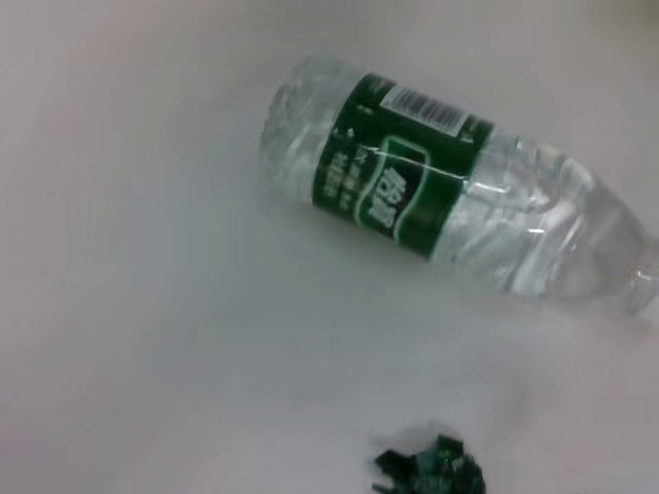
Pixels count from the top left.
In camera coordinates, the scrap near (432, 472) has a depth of 0.243 m.
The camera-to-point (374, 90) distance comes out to 0.238 m.
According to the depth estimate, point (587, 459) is 0.246 m from the camera.
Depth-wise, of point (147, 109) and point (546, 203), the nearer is point (546, 203).
